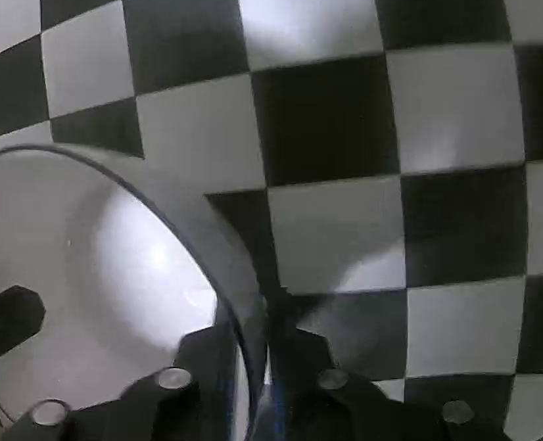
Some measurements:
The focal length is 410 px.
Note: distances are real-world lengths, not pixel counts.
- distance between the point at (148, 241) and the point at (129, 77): 2.5 in.
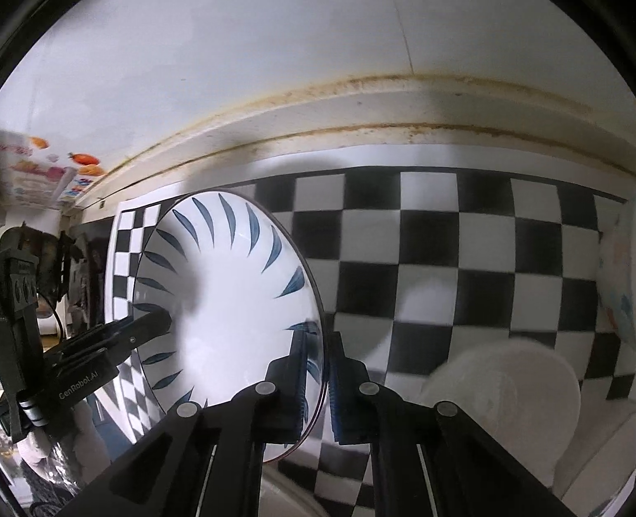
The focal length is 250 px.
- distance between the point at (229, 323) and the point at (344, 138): 6.7 in.
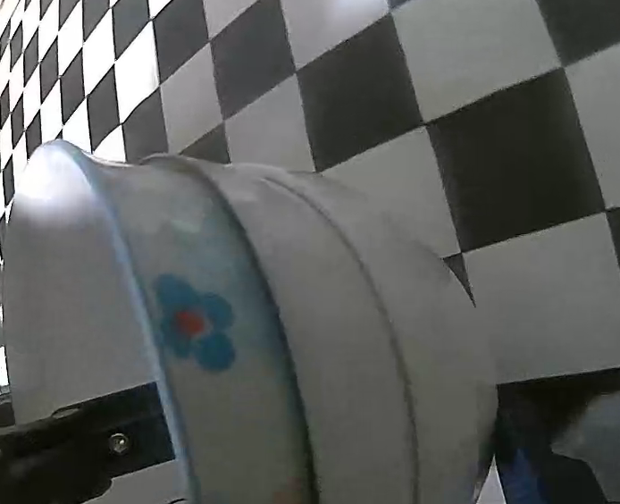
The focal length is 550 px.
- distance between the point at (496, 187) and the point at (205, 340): 4.0 in.
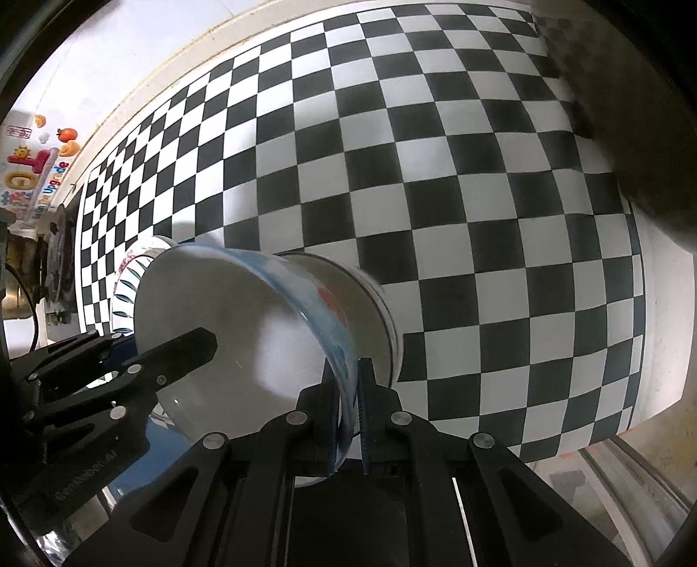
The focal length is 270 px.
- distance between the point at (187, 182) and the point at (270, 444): 12.1 in.
